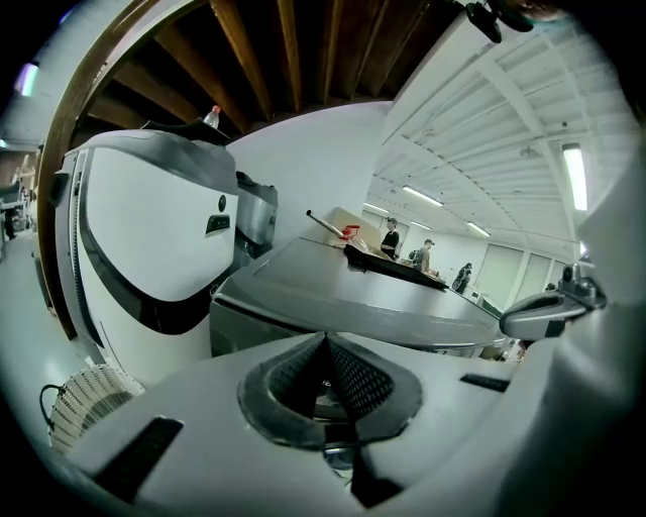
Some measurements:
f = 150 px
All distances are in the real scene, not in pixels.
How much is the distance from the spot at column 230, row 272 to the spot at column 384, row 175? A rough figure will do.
3753 millimeters

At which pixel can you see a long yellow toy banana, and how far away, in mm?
I can't spot any long yellow toy banana.

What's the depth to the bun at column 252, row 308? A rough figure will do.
I don't see the bun anywhere in the frame.

